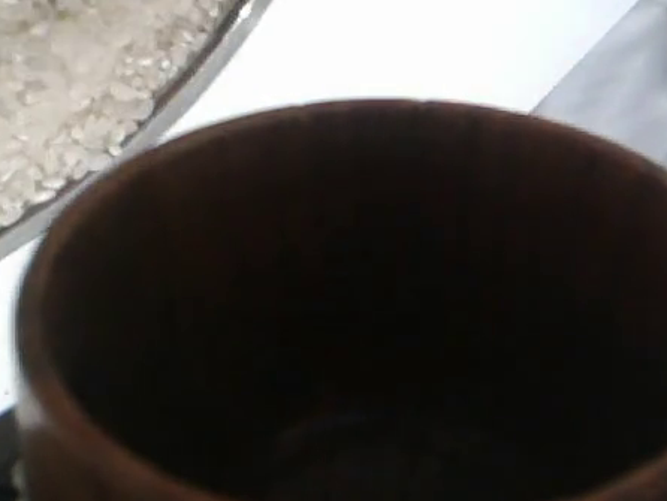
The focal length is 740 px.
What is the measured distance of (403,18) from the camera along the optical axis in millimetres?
283

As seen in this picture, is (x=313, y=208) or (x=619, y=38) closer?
(x=313, y=208)

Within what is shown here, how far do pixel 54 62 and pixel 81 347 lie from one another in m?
0.07

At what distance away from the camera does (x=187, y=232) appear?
99 mm

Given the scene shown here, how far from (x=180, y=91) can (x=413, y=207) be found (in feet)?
0.25

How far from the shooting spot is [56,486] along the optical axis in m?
0.07

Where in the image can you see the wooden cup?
[388,343]

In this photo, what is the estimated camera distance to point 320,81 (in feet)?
0.89

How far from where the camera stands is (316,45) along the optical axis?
255 mm

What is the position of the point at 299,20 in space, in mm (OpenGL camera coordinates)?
(-11, 75, -239)

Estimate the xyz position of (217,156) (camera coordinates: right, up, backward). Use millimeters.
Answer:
(-15, 12, -97)

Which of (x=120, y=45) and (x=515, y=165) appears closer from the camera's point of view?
(x=515, y=165)

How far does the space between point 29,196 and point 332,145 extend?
0.264 ft

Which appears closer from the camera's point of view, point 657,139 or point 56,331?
point 56,331

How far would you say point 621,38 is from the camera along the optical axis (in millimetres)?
670

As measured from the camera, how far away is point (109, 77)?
0.489 feet

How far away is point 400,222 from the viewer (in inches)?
4.30
